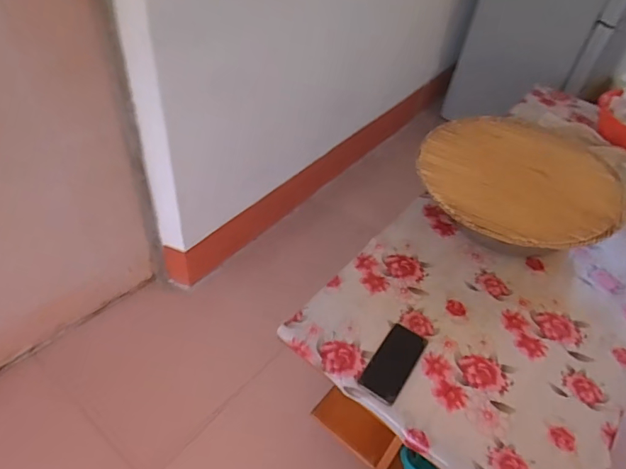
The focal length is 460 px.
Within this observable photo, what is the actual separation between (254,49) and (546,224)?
0.954 meters

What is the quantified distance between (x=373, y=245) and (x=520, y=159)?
414mm

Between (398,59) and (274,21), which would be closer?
(274,21)

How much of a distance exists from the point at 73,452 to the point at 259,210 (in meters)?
0.979

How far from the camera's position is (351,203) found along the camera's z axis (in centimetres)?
188.7

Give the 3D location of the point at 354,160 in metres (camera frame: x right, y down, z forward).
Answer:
(0.188, -0.337, 2.087)

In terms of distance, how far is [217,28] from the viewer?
4.019 ft

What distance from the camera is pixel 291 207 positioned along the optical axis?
1873mm

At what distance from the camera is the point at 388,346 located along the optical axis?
90.0 cm

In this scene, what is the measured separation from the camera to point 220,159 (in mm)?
1466

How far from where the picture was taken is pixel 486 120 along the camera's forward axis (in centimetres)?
122.9

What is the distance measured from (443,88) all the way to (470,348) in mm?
1719

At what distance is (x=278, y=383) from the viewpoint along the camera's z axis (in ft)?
4.494

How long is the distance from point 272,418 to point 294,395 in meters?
0.090

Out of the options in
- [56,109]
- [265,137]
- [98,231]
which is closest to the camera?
[56,109]

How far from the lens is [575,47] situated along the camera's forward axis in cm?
187.3

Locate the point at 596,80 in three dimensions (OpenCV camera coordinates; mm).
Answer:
(1478, -806, 2452)

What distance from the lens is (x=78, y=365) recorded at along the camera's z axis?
141.1 centimetres

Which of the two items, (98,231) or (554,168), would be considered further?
(98,231)

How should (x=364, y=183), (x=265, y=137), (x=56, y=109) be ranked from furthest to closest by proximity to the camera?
(x=364, y=183)
(x=265, y=137)
(x=56, y=109)

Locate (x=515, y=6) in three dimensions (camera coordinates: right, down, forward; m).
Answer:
(0.858, -0.968, 1.978)

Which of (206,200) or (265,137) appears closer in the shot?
(206,200)

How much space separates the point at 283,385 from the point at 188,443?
12.70 inches
